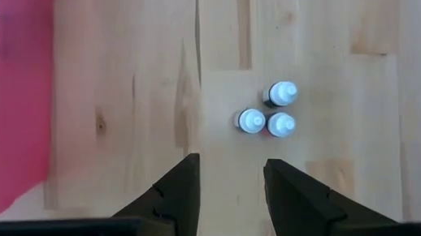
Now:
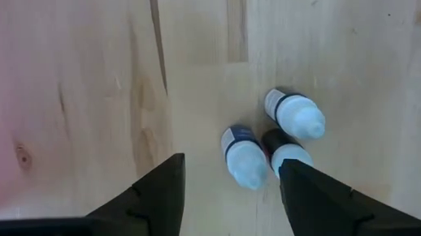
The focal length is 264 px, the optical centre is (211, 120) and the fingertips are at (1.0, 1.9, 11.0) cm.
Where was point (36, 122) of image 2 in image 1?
[114, 101]
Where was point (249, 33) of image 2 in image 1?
[252, 53]
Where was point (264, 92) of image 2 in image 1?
[262, 89]
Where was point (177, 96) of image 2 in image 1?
[207, 88]
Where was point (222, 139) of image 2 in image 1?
[234, 118]
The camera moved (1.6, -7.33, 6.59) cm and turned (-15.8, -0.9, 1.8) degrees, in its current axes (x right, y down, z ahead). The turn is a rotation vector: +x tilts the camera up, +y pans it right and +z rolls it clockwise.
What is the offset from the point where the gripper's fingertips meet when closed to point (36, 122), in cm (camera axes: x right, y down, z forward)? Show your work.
Same point in image 1: (114, 101)
Lens distortion: small
Corrected for the turn = (114, 101) rotated by (15.8, 0.9, -1.8) degrees = (111, 28)
Parallax in y = 28 - 122 = -94 px
Pixels from centre = 28 - 120 = -92 px
Depth = (focal length · move down - pixels from centre · move ahead) / parallax = (264 · (-7.33) - (-92) · 6.59) / (-94) = (-1935.12 - (-606.28)) / (-94) = -1328.84 / (-94) = 14.1 cm
Right of the camera ≈ -9.5 cm
Down from the camera ≈ 0.1 cm
Offset = (right, down, depth) - fingertips = (-9.5, 0.1, 14.1) - (1.0, 1.9, 11.0) = (-10.5, -1.8, 3.1) cm
Between the fingers? no
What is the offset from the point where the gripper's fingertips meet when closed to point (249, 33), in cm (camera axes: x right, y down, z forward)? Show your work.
Same point in image 1: (252, 53)
Lens distortion: small
Corrected for the turn = (252, 53) rotated by (15.8, 0.9, -1.8) degrees = (258, -35)
Parallax in y = -35 - 33 = -68 px
Pixels from centre = -35 - 120 = -155 px
Depth = (focal length · move down - pixels from centre · move ahead) / parallax = (264 · (-7.33) - (-155) · 6.59) / (-68) = (-1935.12 - (-1021.45)) / (-68) = -913.67 / (-68) = 13.4 cm
Right of the camera = (x - centre x) · depth / focal length = (249 - 211) · 13.4 / 264 = 1.9 cm
Down from the camera = (y - centre y) · depth / focal length = (33 - 120) · 13.4 / 264 = -4.4 cm
Offset = (right, down, depth) - fingertips = (1.9, -4.4, 13.4) - (1.0, 1.9, 11.0) = (0.9, -6.3, 2.4) cm
Between the fingers? no
